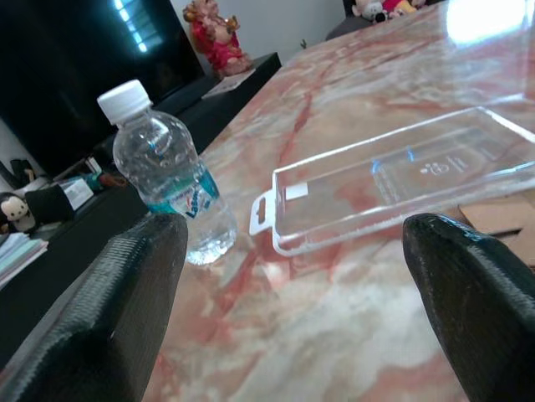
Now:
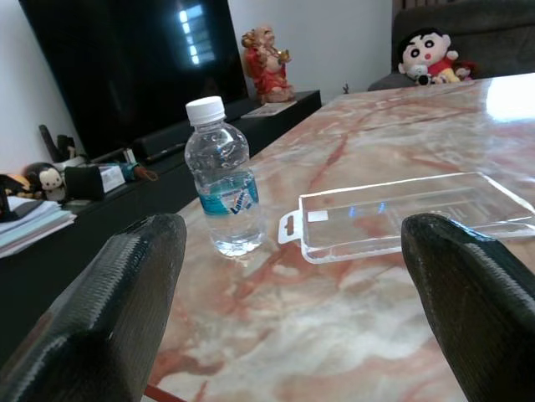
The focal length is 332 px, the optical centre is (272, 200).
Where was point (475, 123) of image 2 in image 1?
[446, 50]
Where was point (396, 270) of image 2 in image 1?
[395, 244]
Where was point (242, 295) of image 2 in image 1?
[221, 312]
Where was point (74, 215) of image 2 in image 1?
[46, 242]
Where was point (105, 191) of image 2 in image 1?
[74, 208]
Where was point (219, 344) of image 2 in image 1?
[201, 385]
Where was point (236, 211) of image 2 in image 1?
[194, 214]
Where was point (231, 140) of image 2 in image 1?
[166, 131]
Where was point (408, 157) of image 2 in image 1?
[381, 104]
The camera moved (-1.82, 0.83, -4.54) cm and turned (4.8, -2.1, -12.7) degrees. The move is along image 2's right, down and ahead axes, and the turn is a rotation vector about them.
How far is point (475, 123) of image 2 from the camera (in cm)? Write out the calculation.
In image 1: (446, 50)
Lens distortion: small
Corrected for the turn = (446, 50) rotated by (-4.8, 2.1, 12.7) degrees = (482, 122)
Disparity in x = 482 - 475 = 7 px, too small to triangulate
Estimated depth ≈ 46.6 cm
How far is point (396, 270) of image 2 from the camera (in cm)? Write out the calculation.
In image 1: (395, 244)
Lens distortion: small
Corrected for the turn = (395, 244) rotated by (-4.8, 2.1, 12.7) degrees = (395, 302)
Disparity in y = 302 - 270 = 32 px
Pixels from centre = 302 - 200 = 102 px
Depth = (focal length · move down - pixels from centre · move ahead) / disparity = (332 · 0.83 - 102 · (-4.54)) / 32 = (275.56 - (-463.08)) / 32 = 738.64 / 32 = 23.1 cm
